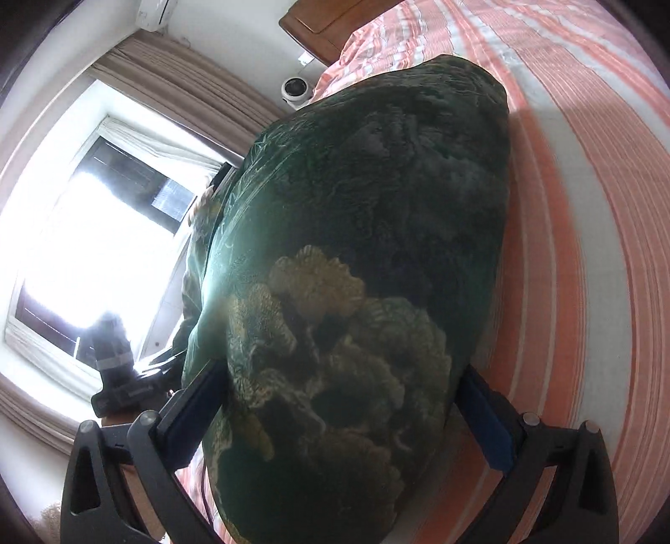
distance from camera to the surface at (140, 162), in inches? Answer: It's about 69.8 in away.
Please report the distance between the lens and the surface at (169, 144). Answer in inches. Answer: The depth is 64.4 in.
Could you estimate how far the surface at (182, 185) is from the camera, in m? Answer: Maybe 2.076 m.
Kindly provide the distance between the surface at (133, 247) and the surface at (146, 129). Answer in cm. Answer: About 113.0 cm.
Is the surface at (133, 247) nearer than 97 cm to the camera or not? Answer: No
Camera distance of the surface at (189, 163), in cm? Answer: The depth is 179.0 cm.
